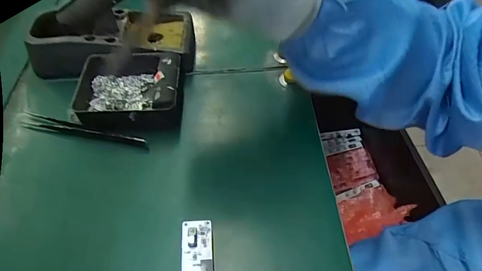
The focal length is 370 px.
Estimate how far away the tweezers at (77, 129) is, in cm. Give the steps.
Edges: (27, 118), (144, 145)
Actual size across the view ≈ 11.0 cm
Size in pixels = √((144 - 27)² + (145 - 118)²) = 120 px
Distance = focal length · actual size / size in pixels = 370 · 11.0 / 120 = 33.9 cm
